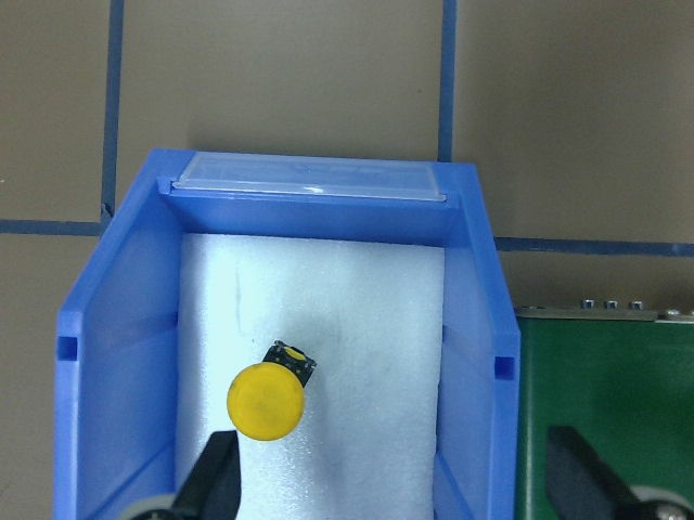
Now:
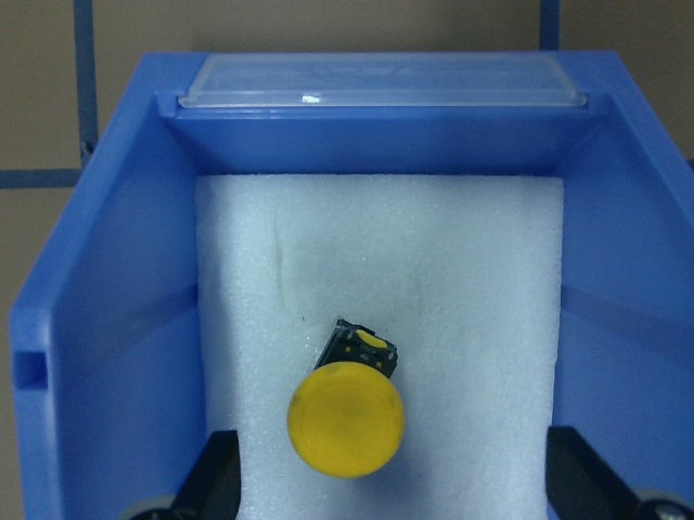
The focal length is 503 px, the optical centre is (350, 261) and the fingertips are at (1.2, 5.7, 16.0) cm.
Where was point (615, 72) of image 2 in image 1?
[469, 179]
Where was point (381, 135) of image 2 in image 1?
[311, 213]
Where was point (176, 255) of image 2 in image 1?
[164, 288]
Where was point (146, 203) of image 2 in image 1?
[147, 252]
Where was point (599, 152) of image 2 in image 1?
[456, 232]
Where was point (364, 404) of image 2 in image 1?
[277, 390]
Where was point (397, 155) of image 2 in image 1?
[324, 226]
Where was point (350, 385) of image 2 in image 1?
[269, 377]
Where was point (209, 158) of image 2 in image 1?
[192, 222]
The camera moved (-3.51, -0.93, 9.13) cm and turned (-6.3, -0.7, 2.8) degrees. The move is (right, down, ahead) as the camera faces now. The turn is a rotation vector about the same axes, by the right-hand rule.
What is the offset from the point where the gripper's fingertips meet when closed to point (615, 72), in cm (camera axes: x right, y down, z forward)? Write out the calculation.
In image 1: (469, 179)
Lens distortion: small
Without the rotation = (469, 179) rotated by (6.3, 0.7, -2.8) degrees = (473, 115)
Shift in x = 473 - 615 = -142 px
Pixels from centre = 473 - 350 = 123 px
Depth = (focal length · move right - pixels from centre · move ahead) / shift = (503 · (-3.51) - 123 · 9.13) / (-142) = (-1765.53 - 1122.99) / (-142) = -2888.52 / (-142) = 20.3 cm
Right of the camera = (x - centre x) · depth / focal length = (615 - 350) · 20.3 / 503 = 10.7 cm
Down from the camera = (y - centre y) · depth / focal length = (72 - 261) · 20.3 / 503 = -7.6 cm
Offset = (right, down, depth) - fingertips = (10.7, -7.6, 20.3) - (1.2, 5.7, 16.0) = (9.5, -13.3, 4.3) cm
If I closed now, would that point be between the fingertips? no
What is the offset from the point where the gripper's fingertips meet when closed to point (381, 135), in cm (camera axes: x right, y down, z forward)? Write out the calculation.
In image 1: (311, 213)
Lens distortion: small
Without the rotation = (311, 213) rotated by (6.3, 0.7, -2.8) degrees = (313, 158)
Shift in x = 313 - 381 = -68 px
Pixels from centre = 313 - 350 = -37 px
Depth = (focal length · move right - pixels from centre · move ahead) / shift = (503 · (-3.51) - (-37) · 9.13) / (-68) = (-1765.53 - (-337.81)) / (-68) = -1427.72 / (-68) = 21.0 cm
Right of the camera = (x - centre x) · depth / focal length = (381 - 350) · 21.0 / 503 = 1.3 cm
Down from the camera = (y - centre y) · depth / focal length = (135 - 261) · 21.0 / 503 = -5.3 cm
Offset = (right, down, depth) - fingertips = (1.3, -5.3, 21.0) - (1.2, 5.7, 16.0) = (0.1, -11.0, 5.0) cm
If I closed now, would that point be between the fingertips? no
